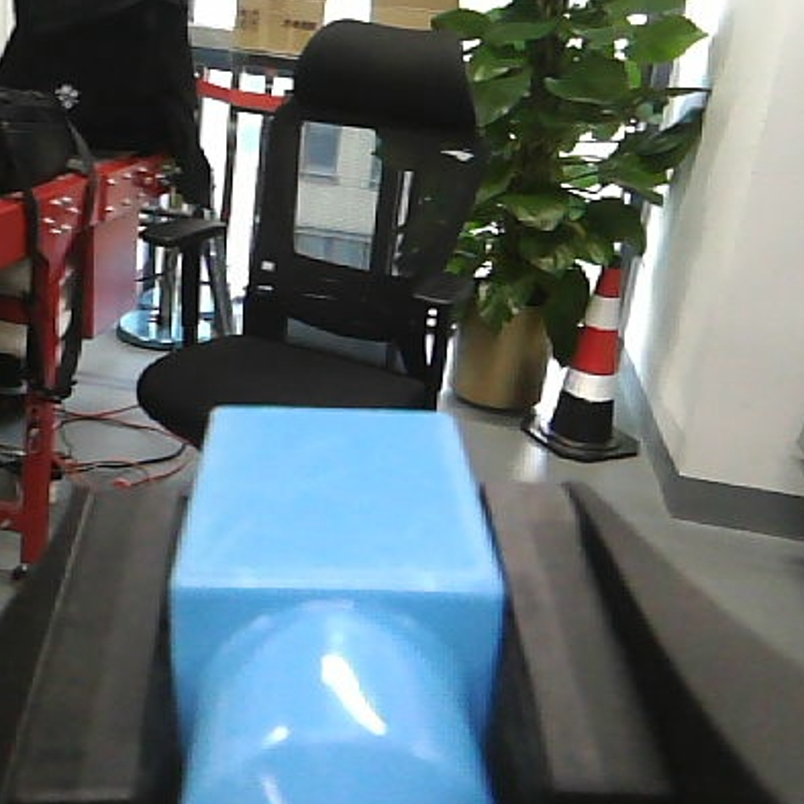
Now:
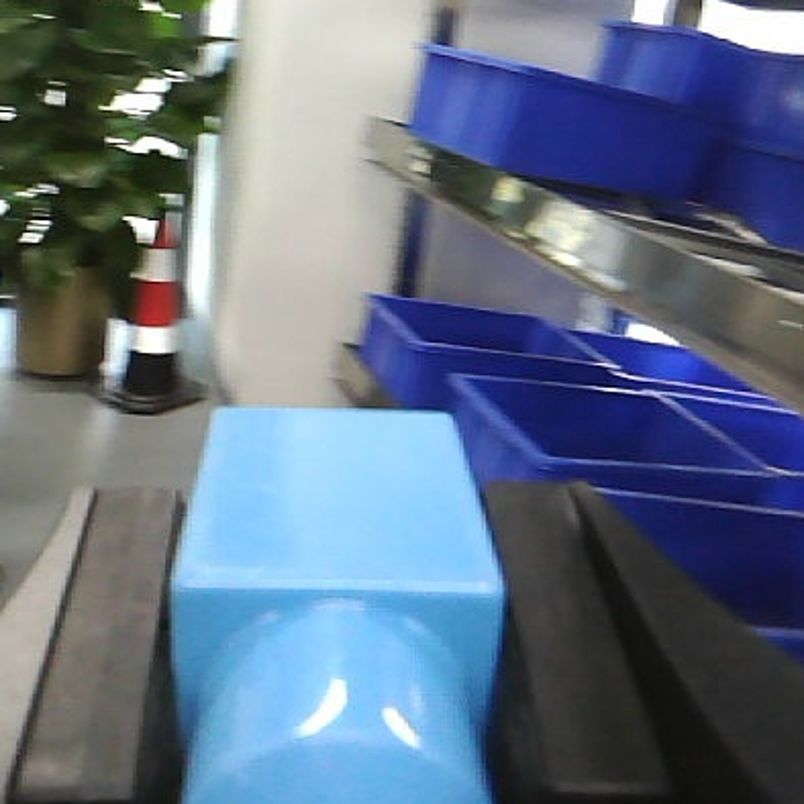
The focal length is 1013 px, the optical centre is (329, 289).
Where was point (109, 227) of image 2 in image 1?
[561, 270]
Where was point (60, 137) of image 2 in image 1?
[518, 181]
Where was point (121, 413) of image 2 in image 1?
[550, 454]
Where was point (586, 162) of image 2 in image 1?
out of view
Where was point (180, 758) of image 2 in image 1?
on the gripper
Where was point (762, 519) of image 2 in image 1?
out of view
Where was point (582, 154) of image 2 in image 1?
out of view
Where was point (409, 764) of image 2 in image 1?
moved
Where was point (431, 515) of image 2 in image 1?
on the gripper
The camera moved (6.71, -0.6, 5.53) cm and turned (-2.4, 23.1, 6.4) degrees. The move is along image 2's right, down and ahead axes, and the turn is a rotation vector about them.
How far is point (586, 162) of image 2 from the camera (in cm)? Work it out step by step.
In image 1: out of view, so can't triangulate
Depth by eye ~ 147.7 cm
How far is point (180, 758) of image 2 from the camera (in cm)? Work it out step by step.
In image 1: it moves with the camera, so can't triangulate
Depth by eye ~ 9.1 cm
